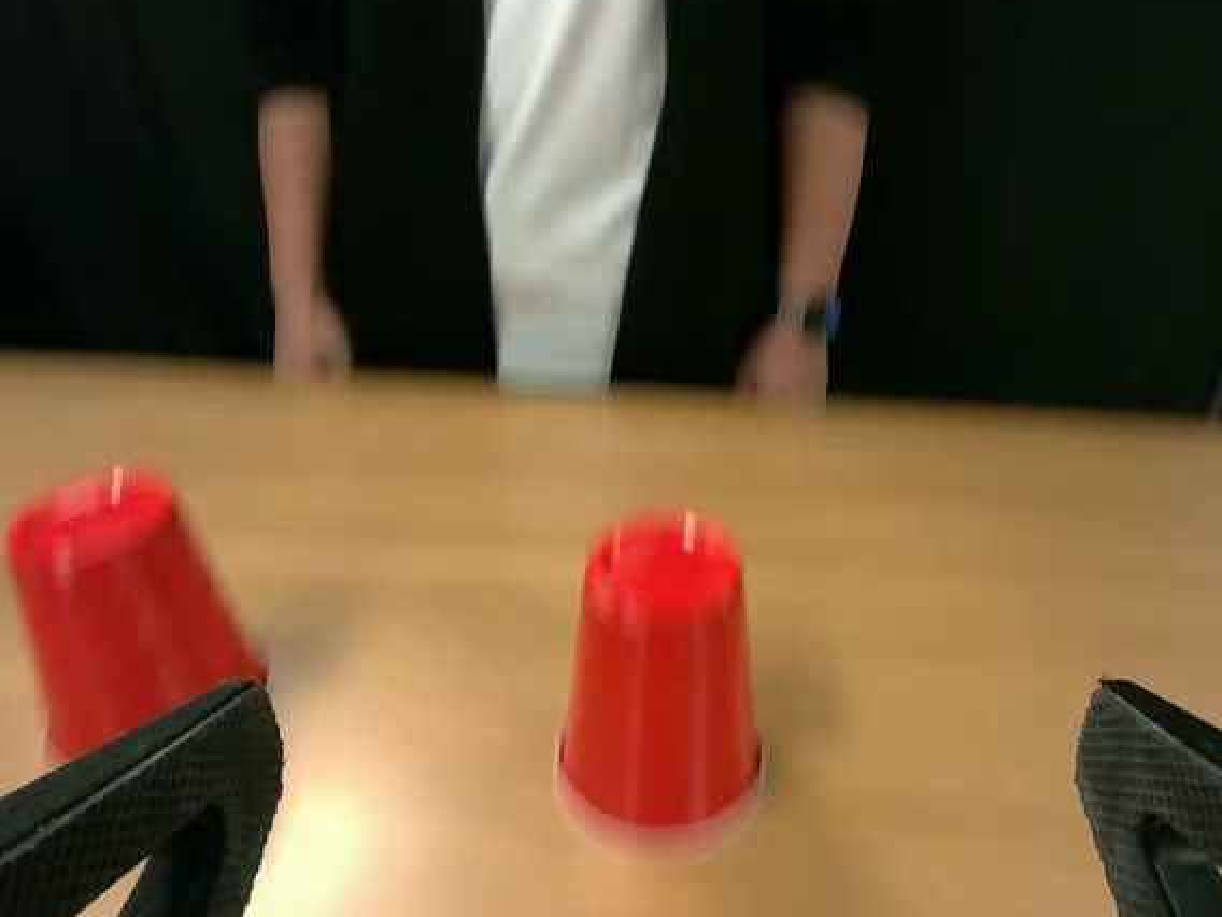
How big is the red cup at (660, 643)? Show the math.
True size ~ 13.3 cm
Edge pixels: (660, 519), (660, 842)
Size in the image = 842 - 519 = 323 px
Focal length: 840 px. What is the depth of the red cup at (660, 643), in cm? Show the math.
Distance = focal length * true size / size in the image = 840 * 13.3 / 323 = 34.6 cm
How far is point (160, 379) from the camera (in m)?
0.714
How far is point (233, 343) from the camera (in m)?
0.815
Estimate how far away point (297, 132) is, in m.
0.700
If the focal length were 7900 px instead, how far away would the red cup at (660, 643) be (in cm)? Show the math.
Distance = focal length * true size / size in the image = 7900 * 13.3 / 323 = 325.3 cm
